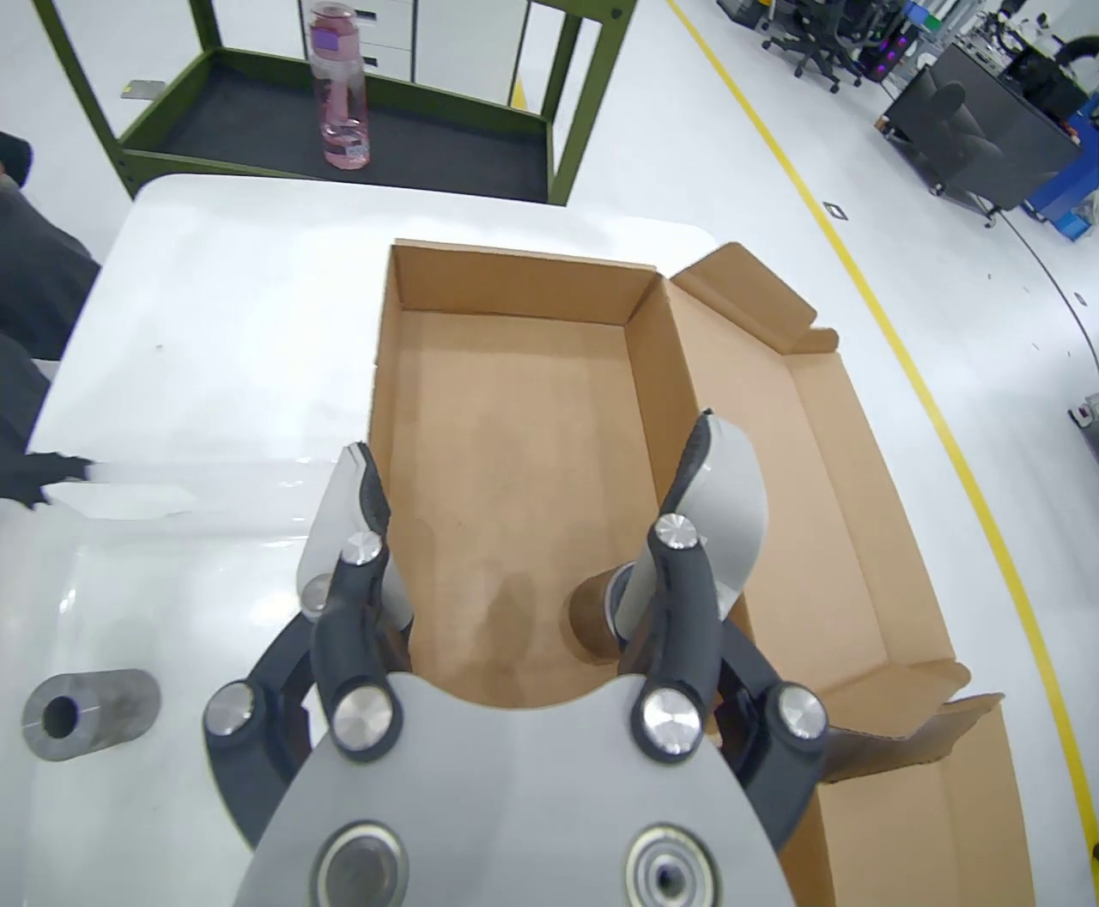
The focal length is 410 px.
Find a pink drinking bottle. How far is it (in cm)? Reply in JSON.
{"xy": [333, 33], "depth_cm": 51.7}
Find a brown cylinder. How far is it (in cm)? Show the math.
Pixel: (593, 634)
Endpoints: (592, 576), (594, 655)
Apparent size = sqrt((594 - 592)^2 + (655 - 576)^2) = 79 px
Real size ≈ 5.1 cm
Depth = focal length * real size / apparent size = 410 * 5.1 / 79 = 26.5 cm
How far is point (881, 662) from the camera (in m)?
0.312
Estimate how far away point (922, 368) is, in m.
1.490
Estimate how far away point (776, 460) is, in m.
0.321
